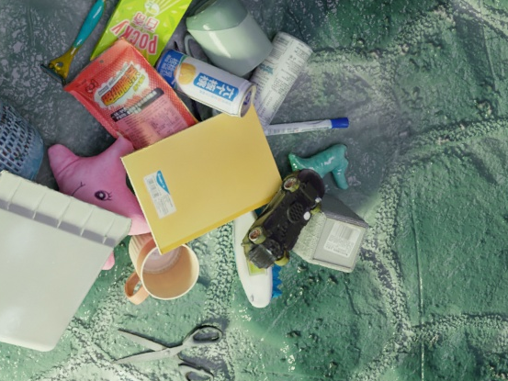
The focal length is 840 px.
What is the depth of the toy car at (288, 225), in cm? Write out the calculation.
Opposite edges: (311, 169), (255, 267)
Real span ≈ 15.8 cm
Apparent span = √((311 - 255)² + (267 - 169)²) = 113 px
Distance from the camera = focal length × real span / apparent span = 840 × 15.8 / 113 = 117.5 cm
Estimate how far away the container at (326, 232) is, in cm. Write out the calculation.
Opposite edges: (340, 200), (309, 263)
Real span ≈ 10.3 cm
Apparent span = √((340 - 309)² + (263 - 200)²) = 70 px
Distance from the camera = focal length × real span / apparent span = 840 × 10.3 / 70 = 123.6 cm
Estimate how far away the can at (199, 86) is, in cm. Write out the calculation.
Opposite edges: (157, 62), (250, 103)
Real span ≈ 14.0 cm
Apparent span = √((250 - 157)² + (103 - 62)²) = 102 px
Distance from the camera = focal length × real span / apparent span = 840 × 14.0 / 102 = 115.3 cm
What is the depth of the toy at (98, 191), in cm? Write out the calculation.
Opposite edges: (119, 137), (137, 235)
Real span ≈ 14.0 cm
Apparent span = √((137 - 119)² + (235 - 137)²) = 100 px
Distance from the camera = focal length × real span / apparent span = 840 × 14.0 / 100 = 117.6 cm
